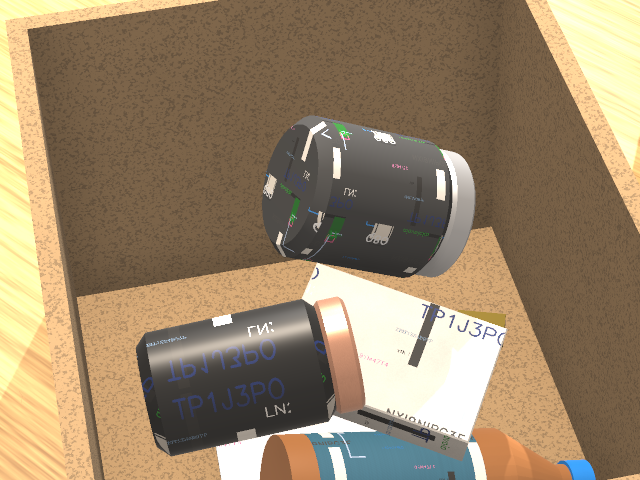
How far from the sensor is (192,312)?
1140 millimetres

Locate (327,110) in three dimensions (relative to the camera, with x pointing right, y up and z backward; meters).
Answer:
(0.005, 0.079, -1.088)

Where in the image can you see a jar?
[367,199]

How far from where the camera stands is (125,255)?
1136 mm

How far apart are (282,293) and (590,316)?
0.790ft

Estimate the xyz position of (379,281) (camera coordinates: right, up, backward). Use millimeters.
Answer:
(38, -27, -1154)

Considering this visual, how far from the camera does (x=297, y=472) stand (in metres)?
0.92

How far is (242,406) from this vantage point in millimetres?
877

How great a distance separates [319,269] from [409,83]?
16.5 cm

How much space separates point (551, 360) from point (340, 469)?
0.21 meters

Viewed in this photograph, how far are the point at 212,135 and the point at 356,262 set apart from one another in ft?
0.52

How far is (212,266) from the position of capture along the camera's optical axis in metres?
1.16

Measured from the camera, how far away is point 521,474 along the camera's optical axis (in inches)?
37.51

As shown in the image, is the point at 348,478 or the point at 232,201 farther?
the point at 232,201

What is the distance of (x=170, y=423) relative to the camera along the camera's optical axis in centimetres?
87.5

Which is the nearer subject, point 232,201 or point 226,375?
point 226,375

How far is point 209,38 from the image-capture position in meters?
1.03

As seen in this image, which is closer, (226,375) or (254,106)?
(226,375)
